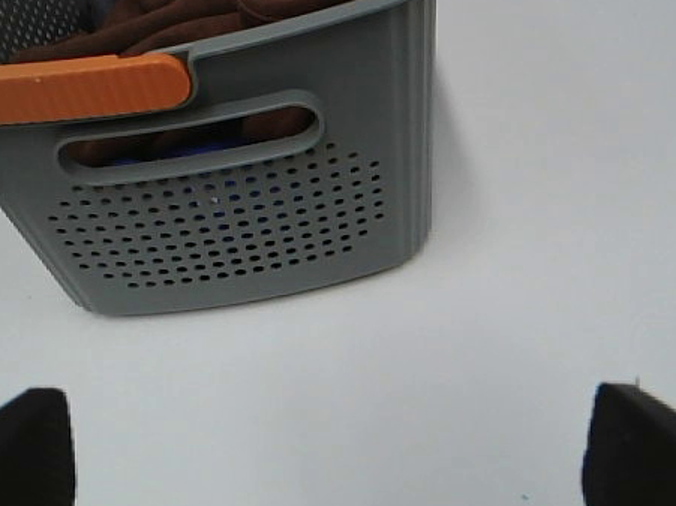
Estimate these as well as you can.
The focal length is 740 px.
Is the camera closer to the orange handle at (18, 75) than to the spot at (421, 87)? Reply YES or NO.
YES
Is the bare bench at (556, 189) more remote from the camera than the grey basket at (242, 226)? Reply YES or NO.
YES
Estimate the distance from the camera to the spot at (81, 476). Use a full sentence.
The range from the camera to the spot at (81, 476) is 0.393 meters.
How far from the grey basket at (242, 226) is the orange handle at (18, 75)? Reply in plain English.
Straight-line distance, the orange handle at (18, 75) to the grey basket at (242, 226): 0.132 meters.
Range to the spot at (592, 71)? Use a full sentence.
The camera is separated from the spot at (592, 71) by 0.551 meters.
